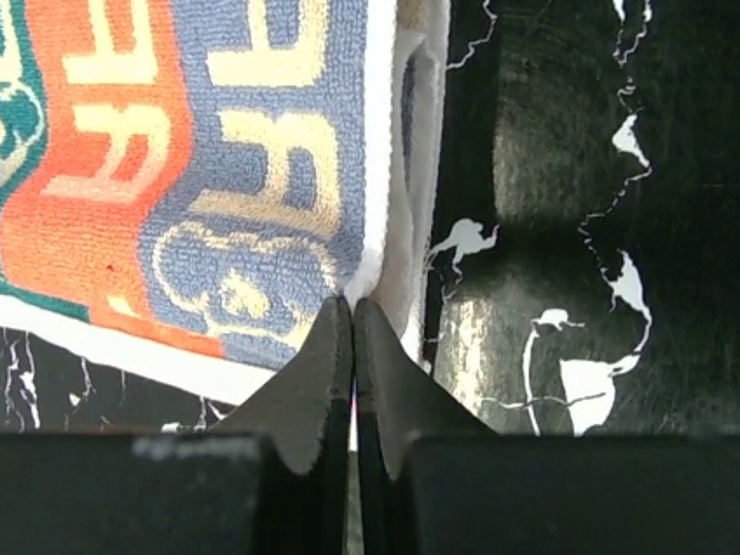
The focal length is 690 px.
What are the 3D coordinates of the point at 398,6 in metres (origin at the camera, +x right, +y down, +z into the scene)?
(0.006, -0.060, 0.148)

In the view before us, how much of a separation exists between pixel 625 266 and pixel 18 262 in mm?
172

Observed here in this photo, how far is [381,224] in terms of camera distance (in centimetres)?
15.4

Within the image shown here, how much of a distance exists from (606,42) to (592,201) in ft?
0.118

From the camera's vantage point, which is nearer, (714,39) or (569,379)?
(714,39)

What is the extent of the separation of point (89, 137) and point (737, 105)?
0.175 m

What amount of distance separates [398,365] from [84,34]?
0.484 ft

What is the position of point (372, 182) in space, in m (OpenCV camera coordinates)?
(0.001, -0.022, 0.153)

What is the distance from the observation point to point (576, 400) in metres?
0.174

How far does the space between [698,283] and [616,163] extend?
3.2 cm

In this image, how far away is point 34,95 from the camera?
212 millimetres

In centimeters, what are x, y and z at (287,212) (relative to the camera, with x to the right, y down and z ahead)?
(-2.0, -1.6, 16.6)

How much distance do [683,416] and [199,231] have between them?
4.88 inches

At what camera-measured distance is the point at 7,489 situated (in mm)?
33

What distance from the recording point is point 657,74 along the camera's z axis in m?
0.146

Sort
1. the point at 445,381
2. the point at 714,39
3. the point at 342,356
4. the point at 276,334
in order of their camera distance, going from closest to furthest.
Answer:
the point at 342,356, the point at 714,39, the point at 276,334, the point at 445,381

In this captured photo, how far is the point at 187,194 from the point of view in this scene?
180mm

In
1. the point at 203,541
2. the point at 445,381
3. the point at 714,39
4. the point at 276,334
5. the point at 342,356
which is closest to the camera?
the point at 203,541

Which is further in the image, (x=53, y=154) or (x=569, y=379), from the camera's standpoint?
(x=53, y=154)

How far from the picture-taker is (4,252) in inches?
8.15

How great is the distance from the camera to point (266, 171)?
171mm

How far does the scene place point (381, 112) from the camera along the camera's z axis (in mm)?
147

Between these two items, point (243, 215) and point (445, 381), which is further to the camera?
point (445, 381)
